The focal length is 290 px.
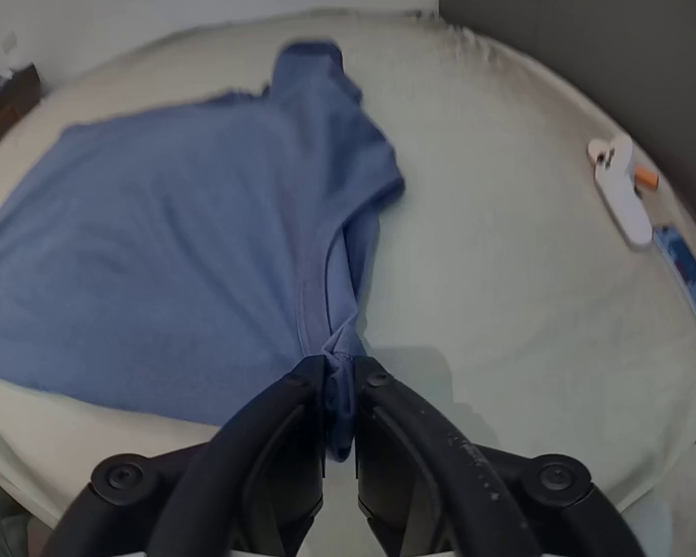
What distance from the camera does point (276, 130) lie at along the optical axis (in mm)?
234

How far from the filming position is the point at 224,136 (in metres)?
0.242

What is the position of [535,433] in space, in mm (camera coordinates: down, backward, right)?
(93, -129, 105)

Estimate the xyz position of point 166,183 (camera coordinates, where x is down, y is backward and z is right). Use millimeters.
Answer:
(-80, -216, -164)

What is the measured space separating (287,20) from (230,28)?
23.0 centimetres

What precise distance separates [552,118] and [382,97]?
0.261 meters

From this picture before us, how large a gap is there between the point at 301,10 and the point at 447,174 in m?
1.208

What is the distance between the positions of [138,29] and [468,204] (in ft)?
5.225

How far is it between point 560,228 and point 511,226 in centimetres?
5.3

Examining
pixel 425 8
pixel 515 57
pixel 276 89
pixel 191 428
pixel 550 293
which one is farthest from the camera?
pixel 425 8

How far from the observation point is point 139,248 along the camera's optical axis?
184mm

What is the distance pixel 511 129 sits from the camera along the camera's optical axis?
28.3cm

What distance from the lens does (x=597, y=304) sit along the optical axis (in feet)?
0.546

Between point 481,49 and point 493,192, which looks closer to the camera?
point 493,192

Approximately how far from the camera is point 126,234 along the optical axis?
18.9cm

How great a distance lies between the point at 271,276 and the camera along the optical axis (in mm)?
169

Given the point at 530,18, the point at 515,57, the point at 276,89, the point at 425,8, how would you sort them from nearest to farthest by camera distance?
the point at 276,89
the point at 530,18
the point at 515,57
the point at 425,8

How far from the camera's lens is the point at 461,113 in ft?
0.985

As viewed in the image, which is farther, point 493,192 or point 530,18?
point 530,18

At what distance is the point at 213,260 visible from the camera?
178mm

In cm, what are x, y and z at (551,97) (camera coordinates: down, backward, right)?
(-30.1, -35.4, 36.4)

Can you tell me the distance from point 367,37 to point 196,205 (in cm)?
63.3

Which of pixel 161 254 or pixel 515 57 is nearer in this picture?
pixel 161 254
